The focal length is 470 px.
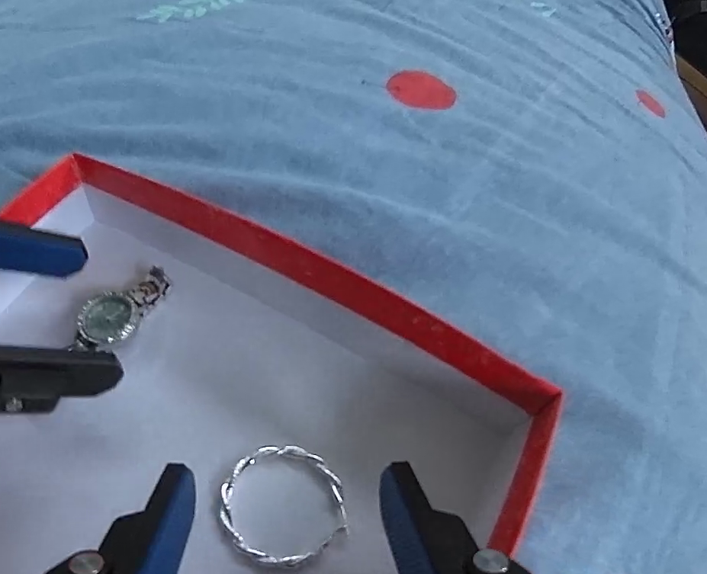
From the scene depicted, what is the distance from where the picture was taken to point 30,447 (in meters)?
0.125

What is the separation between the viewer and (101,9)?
30.0 centimetres

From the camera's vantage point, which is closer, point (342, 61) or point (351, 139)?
point (351, 139)

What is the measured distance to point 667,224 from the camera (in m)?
0.262

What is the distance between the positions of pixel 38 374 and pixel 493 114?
0.281m

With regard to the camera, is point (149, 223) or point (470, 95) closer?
point (149, 223)

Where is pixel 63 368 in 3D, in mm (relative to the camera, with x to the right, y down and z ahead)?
(-79, 21, 110)

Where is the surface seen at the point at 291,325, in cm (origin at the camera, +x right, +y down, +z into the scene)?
(-2.2, 1.4, 16.7)

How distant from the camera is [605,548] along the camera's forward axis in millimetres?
134

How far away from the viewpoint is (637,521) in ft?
0.469

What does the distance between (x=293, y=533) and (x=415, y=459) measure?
46 mm

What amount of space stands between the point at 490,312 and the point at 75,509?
6.57 inches

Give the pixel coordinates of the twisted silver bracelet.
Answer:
[283, 517]

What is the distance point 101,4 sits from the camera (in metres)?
0.305

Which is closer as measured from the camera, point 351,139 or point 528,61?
point 351,139

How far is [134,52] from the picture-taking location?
10.28 inches

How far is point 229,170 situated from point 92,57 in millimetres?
161

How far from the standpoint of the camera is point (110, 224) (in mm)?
182
